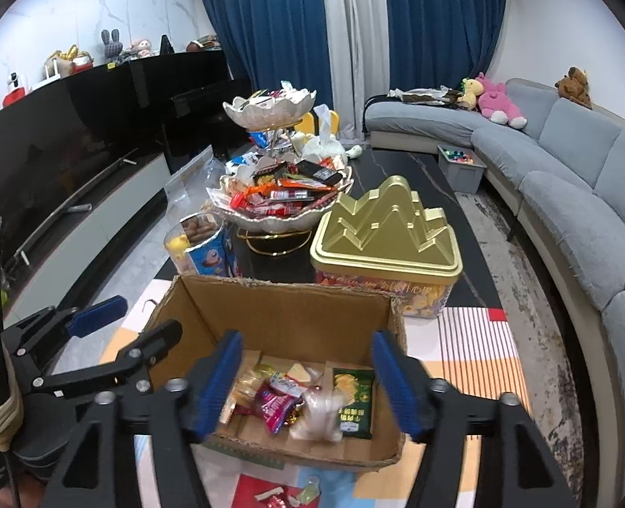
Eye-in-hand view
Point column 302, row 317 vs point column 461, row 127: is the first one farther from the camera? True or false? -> false
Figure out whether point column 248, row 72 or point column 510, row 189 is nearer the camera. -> point column 510, row 189
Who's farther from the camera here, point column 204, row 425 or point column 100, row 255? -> point column 100, row 255
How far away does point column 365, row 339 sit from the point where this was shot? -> 0.269 meters
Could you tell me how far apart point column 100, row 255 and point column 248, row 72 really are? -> 2.076 meters
